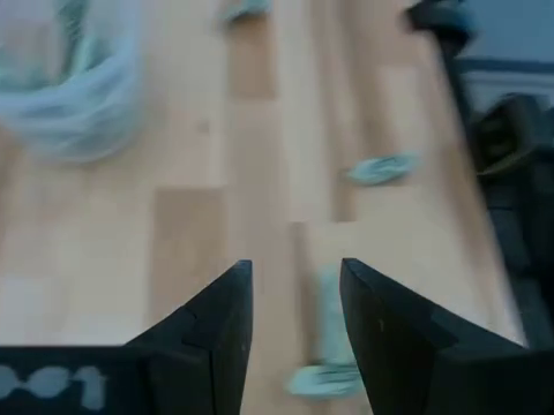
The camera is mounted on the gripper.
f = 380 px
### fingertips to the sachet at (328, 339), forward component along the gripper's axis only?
I'd say 8.8 centimetres.

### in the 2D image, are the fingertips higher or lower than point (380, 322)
In the 2D image, the fingertips appear higher than point (380, 322).

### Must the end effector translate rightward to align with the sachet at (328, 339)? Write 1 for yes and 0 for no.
1

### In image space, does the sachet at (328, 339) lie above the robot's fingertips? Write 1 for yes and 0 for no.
0.

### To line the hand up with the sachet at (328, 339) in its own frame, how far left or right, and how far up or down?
You'd move 2.6 centimetres right and 9.3 centimetres down.

